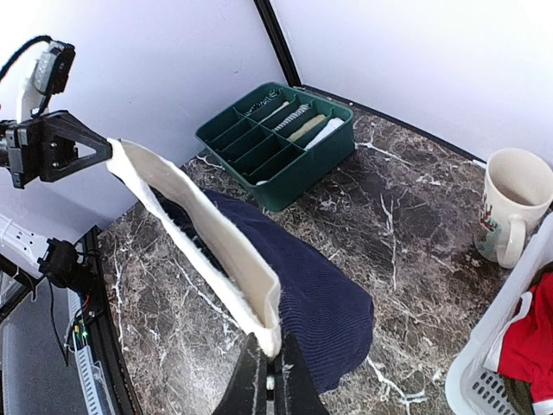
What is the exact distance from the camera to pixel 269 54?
0.781 metres

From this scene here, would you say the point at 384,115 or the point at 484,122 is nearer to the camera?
the point at 484,122

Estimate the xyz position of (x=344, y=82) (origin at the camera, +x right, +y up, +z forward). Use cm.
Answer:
(18.8, 30.9, 67.2)

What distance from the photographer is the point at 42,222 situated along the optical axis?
65.4 centimetres

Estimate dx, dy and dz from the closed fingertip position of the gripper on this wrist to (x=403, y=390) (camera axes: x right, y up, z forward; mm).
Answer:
(160, -166, 189)

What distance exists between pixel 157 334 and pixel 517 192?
58.5cm

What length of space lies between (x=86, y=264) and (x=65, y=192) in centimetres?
20.6

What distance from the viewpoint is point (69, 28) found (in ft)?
1.544

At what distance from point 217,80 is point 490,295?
767 mm

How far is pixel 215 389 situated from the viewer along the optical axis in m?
0.363

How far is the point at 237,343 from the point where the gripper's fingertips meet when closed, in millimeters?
343

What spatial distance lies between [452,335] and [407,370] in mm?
72

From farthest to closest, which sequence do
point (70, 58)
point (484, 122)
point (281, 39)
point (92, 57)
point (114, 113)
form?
point (281, 39) → point (114, 113) → point (92, 57) → point (484, 122) → point (70, 58)

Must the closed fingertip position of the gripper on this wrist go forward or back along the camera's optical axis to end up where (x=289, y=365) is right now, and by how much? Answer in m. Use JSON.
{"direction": "back", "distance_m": 0.020}

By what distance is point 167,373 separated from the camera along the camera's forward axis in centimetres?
40.2

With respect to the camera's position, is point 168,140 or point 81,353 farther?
point 168,140

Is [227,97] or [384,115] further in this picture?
[227,97]

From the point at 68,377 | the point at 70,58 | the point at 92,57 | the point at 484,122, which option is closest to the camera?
the point at 70,58

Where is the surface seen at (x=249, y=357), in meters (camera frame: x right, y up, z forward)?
(-0.006, -0.043, 0.077)

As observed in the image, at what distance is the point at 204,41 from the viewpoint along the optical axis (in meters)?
0.665

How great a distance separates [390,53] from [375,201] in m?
0.289

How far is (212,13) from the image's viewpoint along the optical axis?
24.97 inches

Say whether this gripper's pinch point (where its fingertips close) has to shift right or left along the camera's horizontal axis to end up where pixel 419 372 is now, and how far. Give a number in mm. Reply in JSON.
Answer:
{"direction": "right", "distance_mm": 182}

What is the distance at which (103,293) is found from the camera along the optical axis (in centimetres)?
56.2

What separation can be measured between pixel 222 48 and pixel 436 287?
28.61 inches

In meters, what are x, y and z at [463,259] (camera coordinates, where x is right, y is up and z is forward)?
(0.274, -0.073, 0.350)

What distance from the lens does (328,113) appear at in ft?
1.851
